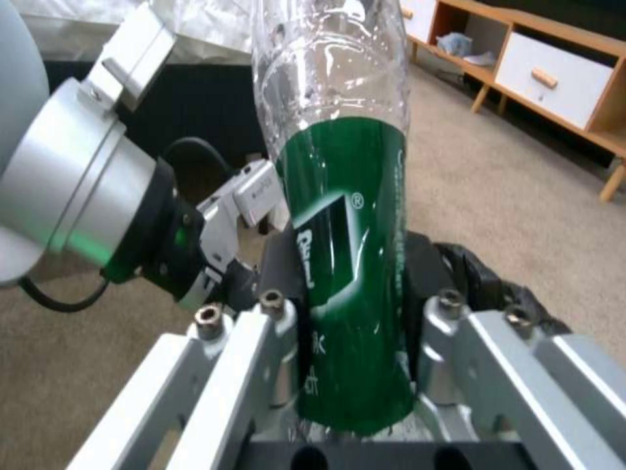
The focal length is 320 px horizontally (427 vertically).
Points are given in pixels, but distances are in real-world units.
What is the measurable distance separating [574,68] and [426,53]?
131.4cm

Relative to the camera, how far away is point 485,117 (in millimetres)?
1713

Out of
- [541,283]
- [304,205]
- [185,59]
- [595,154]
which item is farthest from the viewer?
[595,154]

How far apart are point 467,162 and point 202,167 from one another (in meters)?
1.08

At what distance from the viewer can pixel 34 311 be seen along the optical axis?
599 mm

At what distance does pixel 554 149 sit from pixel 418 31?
916mm

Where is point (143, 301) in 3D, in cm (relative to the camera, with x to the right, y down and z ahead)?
(-35.5, 10.1, 65.6)

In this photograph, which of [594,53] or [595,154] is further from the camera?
[595,154]

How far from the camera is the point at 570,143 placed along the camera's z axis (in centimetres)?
161.5

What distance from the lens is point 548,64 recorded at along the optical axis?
138.0cm

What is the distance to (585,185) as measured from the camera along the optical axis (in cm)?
131.8

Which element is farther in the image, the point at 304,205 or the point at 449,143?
the point at 449,143

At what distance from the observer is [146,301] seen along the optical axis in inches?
25.88

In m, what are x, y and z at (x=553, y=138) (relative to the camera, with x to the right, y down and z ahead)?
(1.245, -0.380, 1.645)

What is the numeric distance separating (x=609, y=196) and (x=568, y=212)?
0.26m

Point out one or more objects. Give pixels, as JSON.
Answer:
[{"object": "green label", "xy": [345, 261]}]

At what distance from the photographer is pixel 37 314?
0.60 metres

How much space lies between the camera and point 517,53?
149.2 centimetres
